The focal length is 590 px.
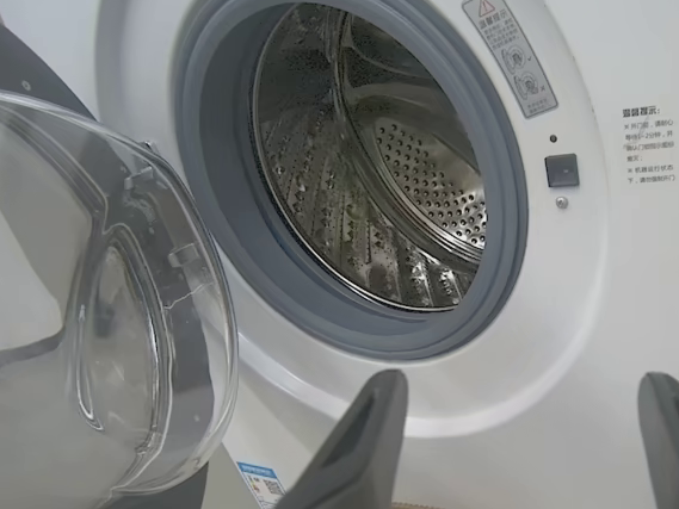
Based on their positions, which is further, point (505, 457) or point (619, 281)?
point (505, 457)

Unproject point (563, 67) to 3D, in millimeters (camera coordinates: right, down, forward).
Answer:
(131, -113, 337)

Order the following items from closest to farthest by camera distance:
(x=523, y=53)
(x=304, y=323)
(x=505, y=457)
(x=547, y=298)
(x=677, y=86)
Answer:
(x=677, y=86), (x=523, y=53), (x=547, y=298), (x=505, y=457), (x=304, y=323)

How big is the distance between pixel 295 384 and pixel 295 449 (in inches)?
3.49

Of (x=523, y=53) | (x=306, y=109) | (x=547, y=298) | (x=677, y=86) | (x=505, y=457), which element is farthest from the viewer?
(x=306, y=109)

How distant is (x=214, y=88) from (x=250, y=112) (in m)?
0.06

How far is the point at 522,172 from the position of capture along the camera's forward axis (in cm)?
38.9

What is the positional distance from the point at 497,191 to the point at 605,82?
0.11 meters

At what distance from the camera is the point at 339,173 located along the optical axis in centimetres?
80.7

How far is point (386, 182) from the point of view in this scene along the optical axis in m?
0.84

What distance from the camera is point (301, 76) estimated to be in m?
0.70

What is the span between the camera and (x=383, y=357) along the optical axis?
21.71 inches

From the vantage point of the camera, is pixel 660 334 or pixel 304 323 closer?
pixel 660 334

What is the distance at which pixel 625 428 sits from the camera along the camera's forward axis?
40.4 cm

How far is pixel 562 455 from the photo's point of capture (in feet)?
1.48

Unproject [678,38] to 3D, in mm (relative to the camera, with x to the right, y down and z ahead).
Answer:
(174, -115, 280)

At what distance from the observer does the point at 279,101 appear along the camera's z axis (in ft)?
2.13

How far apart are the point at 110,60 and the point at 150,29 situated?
55mm

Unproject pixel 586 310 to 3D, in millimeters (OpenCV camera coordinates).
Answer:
(175, 40, 397)

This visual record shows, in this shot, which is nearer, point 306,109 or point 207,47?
point 207,47

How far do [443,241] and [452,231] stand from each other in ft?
0.07

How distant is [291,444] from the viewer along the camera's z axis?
669 millimetres

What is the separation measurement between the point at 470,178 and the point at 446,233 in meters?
0.09
